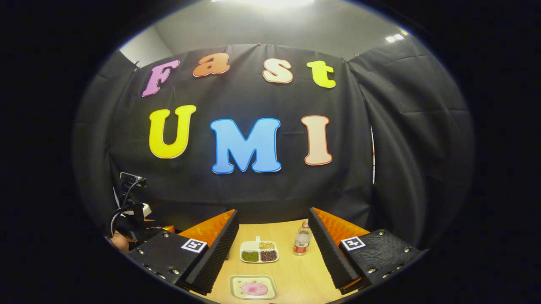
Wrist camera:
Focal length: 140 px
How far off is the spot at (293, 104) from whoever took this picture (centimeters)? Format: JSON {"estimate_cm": 63.2}
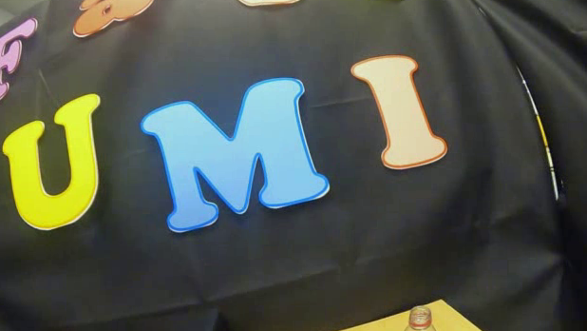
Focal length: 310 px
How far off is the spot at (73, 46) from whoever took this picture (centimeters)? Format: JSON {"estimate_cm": 54.9}
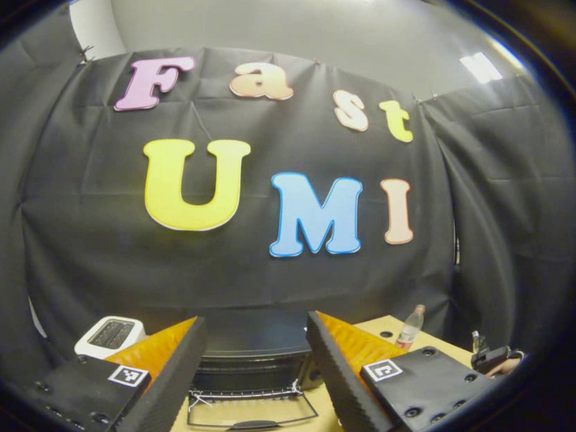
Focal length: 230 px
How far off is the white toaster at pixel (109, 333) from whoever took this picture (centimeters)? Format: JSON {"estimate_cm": 32.8}
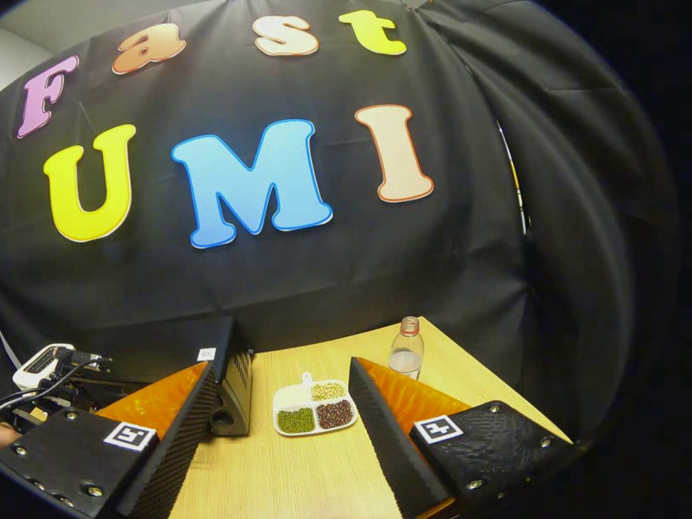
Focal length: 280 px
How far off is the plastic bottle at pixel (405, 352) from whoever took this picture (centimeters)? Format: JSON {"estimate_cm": 40.9}
